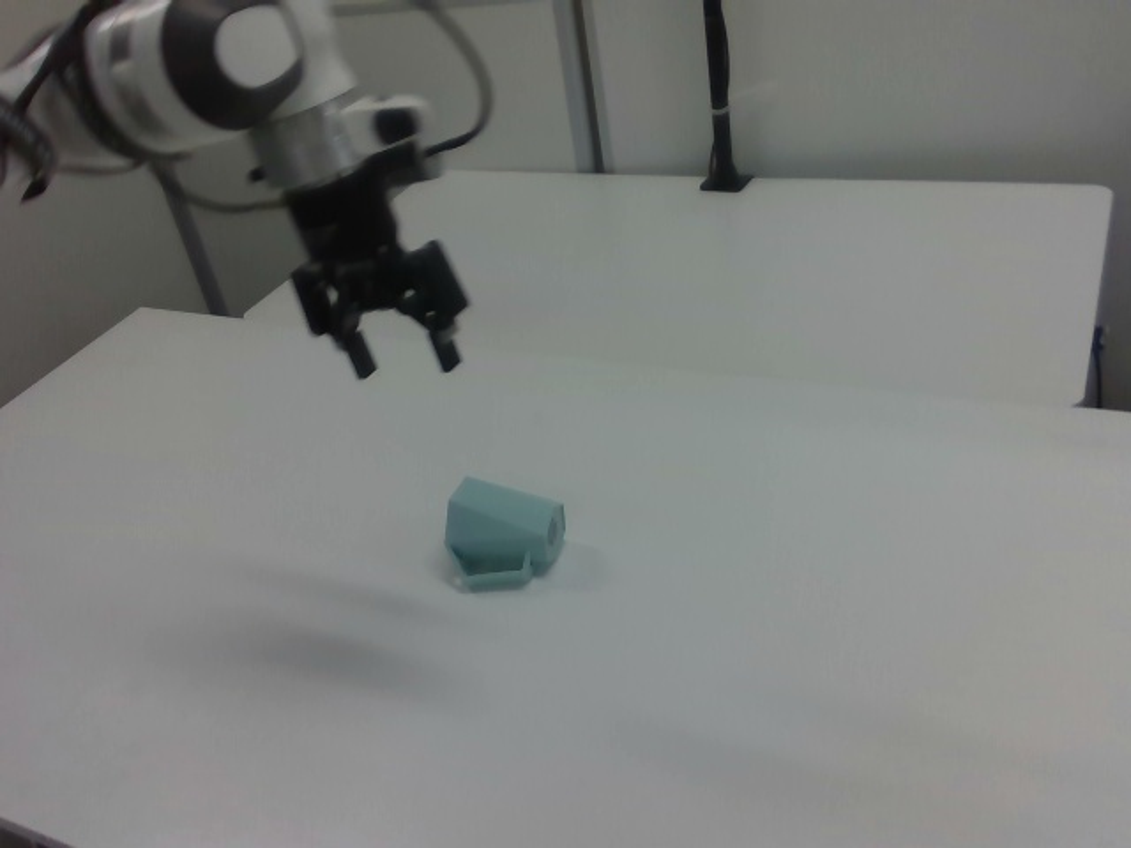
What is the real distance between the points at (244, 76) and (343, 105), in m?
0.105
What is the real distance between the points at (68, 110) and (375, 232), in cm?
22.0
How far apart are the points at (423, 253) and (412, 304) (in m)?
0.045
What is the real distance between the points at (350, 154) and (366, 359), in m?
0.190
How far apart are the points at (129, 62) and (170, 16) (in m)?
0.039
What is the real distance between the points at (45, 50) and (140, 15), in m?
0.093
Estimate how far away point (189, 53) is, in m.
0.654
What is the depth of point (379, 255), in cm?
81.9
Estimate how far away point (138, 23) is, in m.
0.664
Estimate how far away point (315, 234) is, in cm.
80.2
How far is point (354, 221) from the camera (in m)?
0.797
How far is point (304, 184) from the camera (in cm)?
77.6
